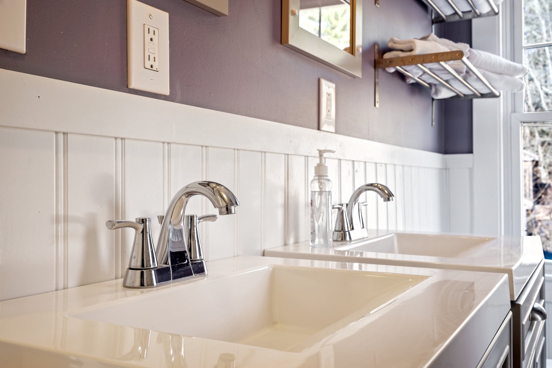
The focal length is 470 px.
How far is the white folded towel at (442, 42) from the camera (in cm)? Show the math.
Opposite edges: (421, 37), (468, 54)
Actual span ≈ 18.1 cm
Span in pixels = √((468 − 421)² + (54 − 37)²) = 50 px
Depth = focal length × actual span / span in pixels = 470 × 18.1 / 50 = 170.1 cm
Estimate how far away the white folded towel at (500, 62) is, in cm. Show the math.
Opposite edges: (468, 55), (526, 73)
Actual span ≈ 23.1 cm
Span in pixels = √((526 − 468)² + (73 − 55)²) = 61 px
Depth = focal length × actual span / span in pixels = 470 × 23.1 / 61 = 178.0 cm
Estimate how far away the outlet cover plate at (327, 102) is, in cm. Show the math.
Opposite edges: (327, 80), (326, 131)
Actual span ≈ 14.2 cm
Span in pixels = √((327 − 326)² + (131 − 80)²) = 51 px
Depth = focal length × actual span / span in pixels = 470 × 14.2 / 51 = 130.9 cm
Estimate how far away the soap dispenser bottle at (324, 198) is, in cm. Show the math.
Opposite edges: (323, 149), (320, 247)
Actual span ≈ 23.0 cm
Span in pixels = √((323 − 320)² + (247 − 149)²) = 98 px
Depth = focal length × actual span / span in pixels = 470 × 23.0 / 98 = 110.3 cm
